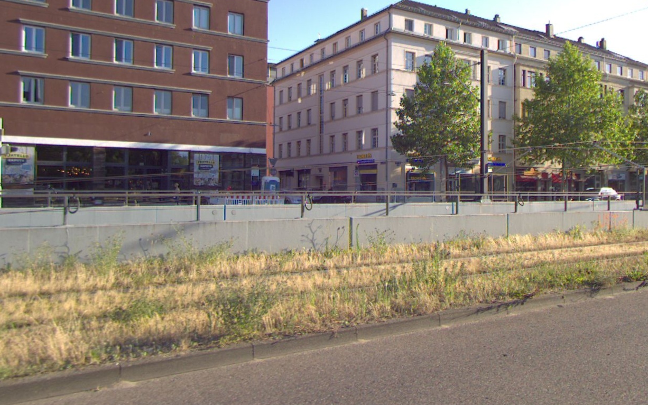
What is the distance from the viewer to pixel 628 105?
55097 millimetres

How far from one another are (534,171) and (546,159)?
3.06 meters

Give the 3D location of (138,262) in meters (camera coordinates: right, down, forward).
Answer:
(-2.82, 0.87, 8.21)

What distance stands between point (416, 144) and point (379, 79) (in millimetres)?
6729

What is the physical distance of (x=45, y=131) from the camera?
33.8m

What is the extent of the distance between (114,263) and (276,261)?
8.03 feet

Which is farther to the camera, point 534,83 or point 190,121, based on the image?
point 534,83

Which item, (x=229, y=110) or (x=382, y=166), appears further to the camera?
(x=382, y=166)

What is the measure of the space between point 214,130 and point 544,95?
31.0 m

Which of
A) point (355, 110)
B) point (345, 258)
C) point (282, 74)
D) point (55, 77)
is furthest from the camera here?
point (282, 74)

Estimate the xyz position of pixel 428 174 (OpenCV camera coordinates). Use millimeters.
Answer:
(10035, -2579, 49173)

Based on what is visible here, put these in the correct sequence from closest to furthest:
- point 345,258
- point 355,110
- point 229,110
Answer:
1. point 345,258
2. point 229,110
3. point 355,110

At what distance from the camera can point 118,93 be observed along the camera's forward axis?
4113 cm

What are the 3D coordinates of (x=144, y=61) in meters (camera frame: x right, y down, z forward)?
(-12.35, -9.39, 36.34)

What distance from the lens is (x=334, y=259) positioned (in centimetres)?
894

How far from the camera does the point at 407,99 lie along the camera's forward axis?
140 ft

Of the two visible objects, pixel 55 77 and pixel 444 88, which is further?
pixel 444 88

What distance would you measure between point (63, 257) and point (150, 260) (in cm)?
121

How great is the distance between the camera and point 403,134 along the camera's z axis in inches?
1576

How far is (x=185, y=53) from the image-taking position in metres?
37.6

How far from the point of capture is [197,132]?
126 feet

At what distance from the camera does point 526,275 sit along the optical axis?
7.16 m

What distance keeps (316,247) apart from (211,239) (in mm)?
2058
